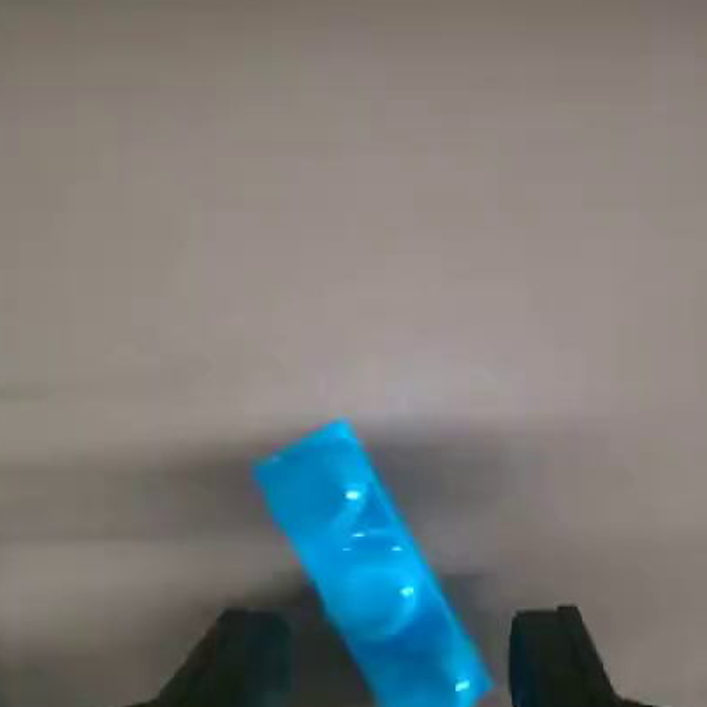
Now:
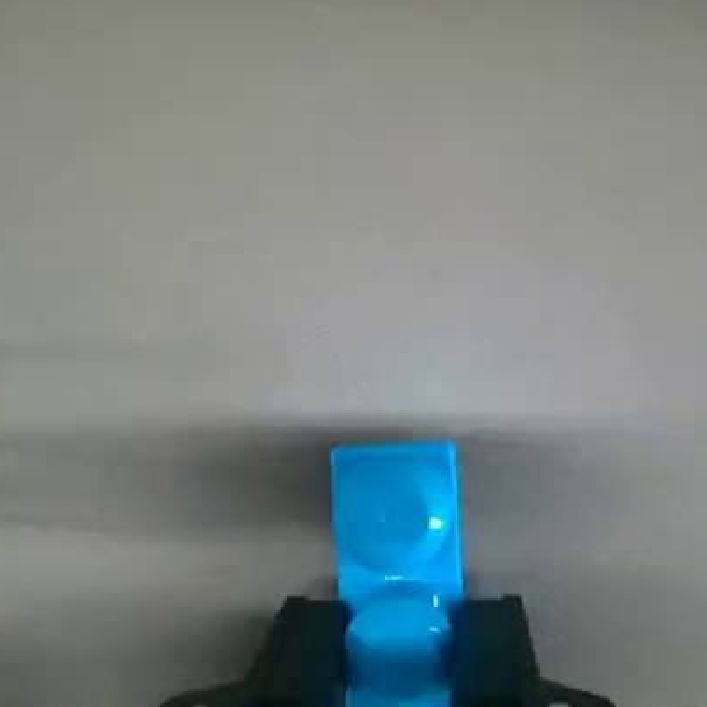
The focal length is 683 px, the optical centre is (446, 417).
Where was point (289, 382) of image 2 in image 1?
[244, 395]
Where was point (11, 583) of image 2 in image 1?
[22, 598]
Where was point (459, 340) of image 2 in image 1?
[386, 341]
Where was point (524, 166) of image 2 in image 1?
[424, 186]
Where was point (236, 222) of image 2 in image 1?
[180, 262]
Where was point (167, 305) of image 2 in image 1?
[129, 341]
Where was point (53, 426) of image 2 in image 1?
[42, 458]
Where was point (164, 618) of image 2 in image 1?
[161, 610]
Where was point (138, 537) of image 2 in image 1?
[129, 544]
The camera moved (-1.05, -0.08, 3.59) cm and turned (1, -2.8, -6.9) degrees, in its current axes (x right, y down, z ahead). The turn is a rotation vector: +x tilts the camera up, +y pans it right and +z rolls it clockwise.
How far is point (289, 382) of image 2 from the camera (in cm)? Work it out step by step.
Same point in image 1: (244, 395)
Lens distortion: small
Without the rotation = (244, 395) rotated by (-1, 2.8, 6.9) degrees = (283, 385)
Shift in x = 283 - 289 = -6 px, too small to triangulate
Depth ≈ 20.8 cm
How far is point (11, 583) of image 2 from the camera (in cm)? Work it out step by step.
Same point in image 1: (22, 598)
Lens distortion: small
Without the rotation = (22, 598) rotated by (-1, 2.8, 6.9) degrees = (47, 556)
Shift in x = 47 - 11 = 36 px
Pixels from centre = 47 - 446 = -399 px
Depth = (focal length * move right - pixels from centre * move ahead) / shift = (683 * (-1.05) - (-399) * 3.59) / 36 = (-717.15 - (-1432.41)) / 36 = 715.26 / 36 = 19.9 cm
